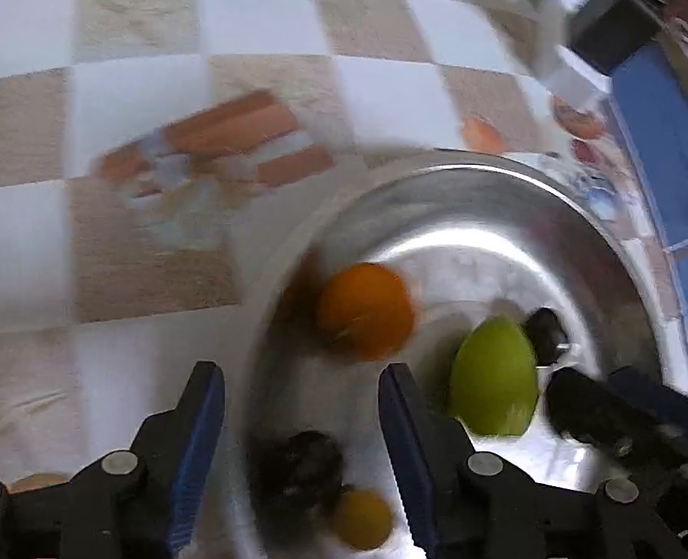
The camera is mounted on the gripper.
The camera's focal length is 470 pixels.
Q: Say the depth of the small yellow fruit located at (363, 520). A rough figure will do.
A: 159 millimeters.
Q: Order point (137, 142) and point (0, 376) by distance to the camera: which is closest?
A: Point (0, 376).
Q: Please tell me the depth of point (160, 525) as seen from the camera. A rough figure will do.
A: 66 millimeters.
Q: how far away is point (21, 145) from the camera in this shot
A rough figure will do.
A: 164 millimeters.
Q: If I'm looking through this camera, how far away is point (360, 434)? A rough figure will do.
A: 186 millimeters.
